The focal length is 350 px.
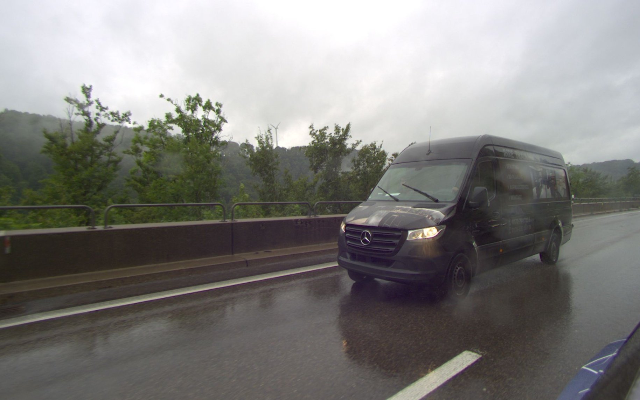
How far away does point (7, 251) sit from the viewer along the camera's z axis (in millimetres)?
5152

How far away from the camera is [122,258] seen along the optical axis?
20.3 feet

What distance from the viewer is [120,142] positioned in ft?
57.2

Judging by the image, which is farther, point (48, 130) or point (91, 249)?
point (48, 130)

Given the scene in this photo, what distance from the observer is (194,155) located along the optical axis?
552 inches

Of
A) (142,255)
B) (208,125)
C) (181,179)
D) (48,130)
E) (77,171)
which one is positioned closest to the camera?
(142,255)

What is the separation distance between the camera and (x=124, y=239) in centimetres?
623

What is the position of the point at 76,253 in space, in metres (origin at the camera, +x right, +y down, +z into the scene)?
(-4.05, 0.86, 5.72)

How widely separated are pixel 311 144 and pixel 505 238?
14391 millimetres

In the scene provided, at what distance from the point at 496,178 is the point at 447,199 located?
5.18ft

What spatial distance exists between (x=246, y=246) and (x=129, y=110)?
1377 centimetres

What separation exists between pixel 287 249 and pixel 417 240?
418cm

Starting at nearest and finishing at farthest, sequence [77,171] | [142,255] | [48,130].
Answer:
[142,255]
[48,130]
[77,171]

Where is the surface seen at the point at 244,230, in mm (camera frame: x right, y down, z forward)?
(-1705, 656, 7853)

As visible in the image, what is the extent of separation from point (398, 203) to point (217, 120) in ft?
60.8

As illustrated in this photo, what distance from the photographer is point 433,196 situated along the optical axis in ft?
16.7

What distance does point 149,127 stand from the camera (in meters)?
20.6

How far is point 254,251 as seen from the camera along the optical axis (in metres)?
7.97

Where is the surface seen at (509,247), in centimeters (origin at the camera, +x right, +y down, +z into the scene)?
(330, 79, 611)

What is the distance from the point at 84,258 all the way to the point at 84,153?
12.5 meters

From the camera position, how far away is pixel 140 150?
60.9ft

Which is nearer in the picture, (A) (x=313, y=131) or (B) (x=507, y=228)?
(B) (x=507, y=228)

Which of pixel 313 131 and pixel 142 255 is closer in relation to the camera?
pixel 142 255
